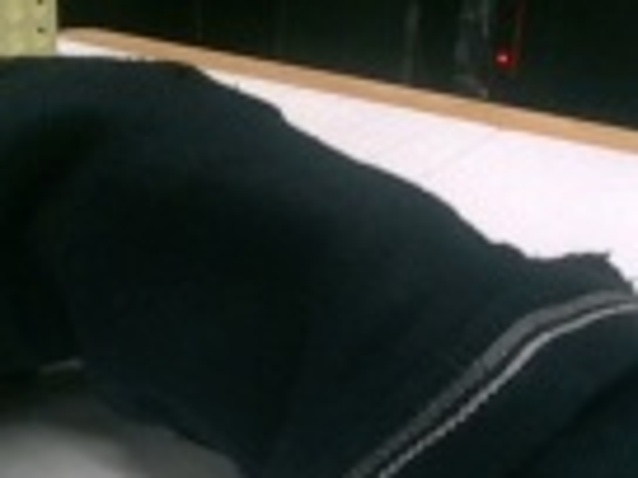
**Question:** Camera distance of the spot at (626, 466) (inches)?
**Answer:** 7.8 in

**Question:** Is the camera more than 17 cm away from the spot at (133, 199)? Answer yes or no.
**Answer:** yes

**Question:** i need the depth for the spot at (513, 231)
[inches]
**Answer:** 15.7 in

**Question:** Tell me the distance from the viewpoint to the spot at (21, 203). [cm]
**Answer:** 21.5 cm

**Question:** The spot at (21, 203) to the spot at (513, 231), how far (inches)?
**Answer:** 9.0 in

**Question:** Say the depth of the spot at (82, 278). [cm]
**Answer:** 21.8 cm

